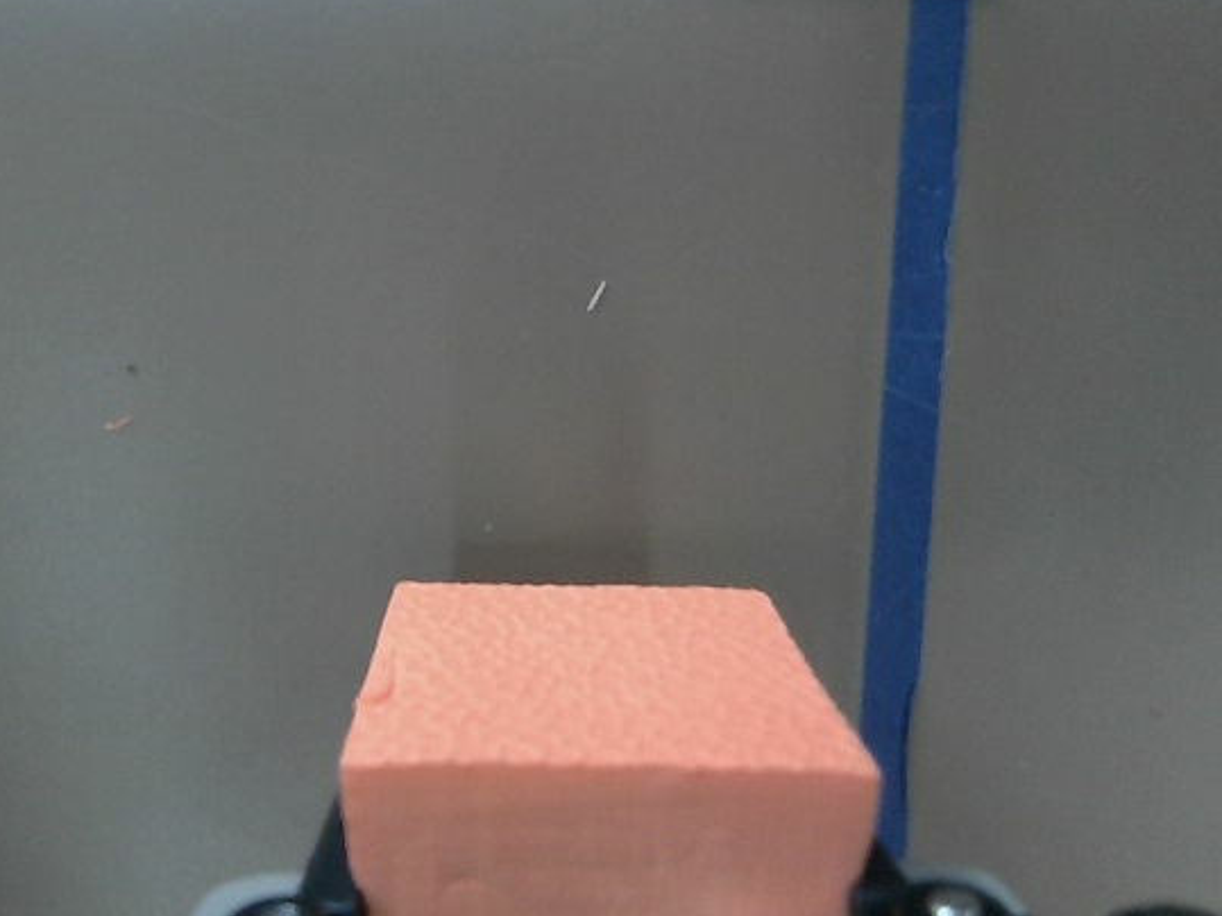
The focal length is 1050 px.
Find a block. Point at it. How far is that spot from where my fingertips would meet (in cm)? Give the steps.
Where the fingertips would meet: pixel (581, 813), depth: about 16.0 cm
Block: pixel (599, 776), depth: about 11.2 cm
Ahead = object depth - fingertip depth = 11.2 - 16.0 = -4.8 cm
Right of the fingertips: about -0.1 cm
Down from the fingertips: about -2.2 cm
Total distance = sqrt(ahead^2 + right^2 + down^2) = sqrt((-4.8)^2 + (-0.1)^2 + (-2.2)^2) = 5.3 cm
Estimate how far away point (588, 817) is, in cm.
11.2
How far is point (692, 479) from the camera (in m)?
0.183
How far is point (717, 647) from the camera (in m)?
0.139
